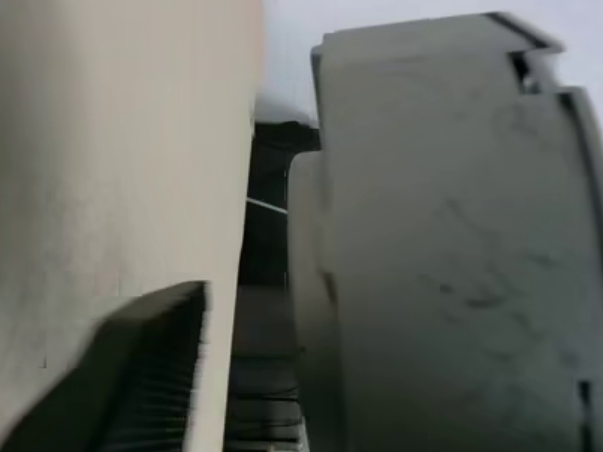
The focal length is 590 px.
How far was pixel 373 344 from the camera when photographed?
6.5cm

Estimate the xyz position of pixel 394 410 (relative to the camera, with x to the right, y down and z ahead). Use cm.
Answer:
(1.0, 2.0, 6.4)

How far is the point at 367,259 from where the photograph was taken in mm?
67

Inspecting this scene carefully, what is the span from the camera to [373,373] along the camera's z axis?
64mm

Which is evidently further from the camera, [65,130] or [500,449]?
[65,130]

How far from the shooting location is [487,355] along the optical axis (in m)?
0.063

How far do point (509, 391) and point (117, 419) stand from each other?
0.142ft

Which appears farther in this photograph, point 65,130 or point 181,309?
point 65,130

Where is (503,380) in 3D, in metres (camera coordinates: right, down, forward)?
(0.022, 0.017, 0.062)

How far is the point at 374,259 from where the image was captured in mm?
67

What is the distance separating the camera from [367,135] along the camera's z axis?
0.244 ft

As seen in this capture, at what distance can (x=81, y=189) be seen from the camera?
19.6 centimetres

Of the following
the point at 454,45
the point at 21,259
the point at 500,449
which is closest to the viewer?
the point at 500,449

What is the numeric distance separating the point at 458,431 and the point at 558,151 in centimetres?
3.4

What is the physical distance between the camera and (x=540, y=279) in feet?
0.210

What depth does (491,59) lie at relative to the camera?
0.255ft

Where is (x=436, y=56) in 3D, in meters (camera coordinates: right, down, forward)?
(0.018, -0.023, 0.080)

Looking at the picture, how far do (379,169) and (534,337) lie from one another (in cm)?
2.6

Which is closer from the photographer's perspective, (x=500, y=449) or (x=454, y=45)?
(x=500, y=449)

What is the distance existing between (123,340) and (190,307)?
0.021 meters

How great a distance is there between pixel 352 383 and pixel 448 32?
2.15 inches

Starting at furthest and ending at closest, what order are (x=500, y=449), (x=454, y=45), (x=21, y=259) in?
(x=21, y=259)
(x=454, y=45)
(x=500, y=449)
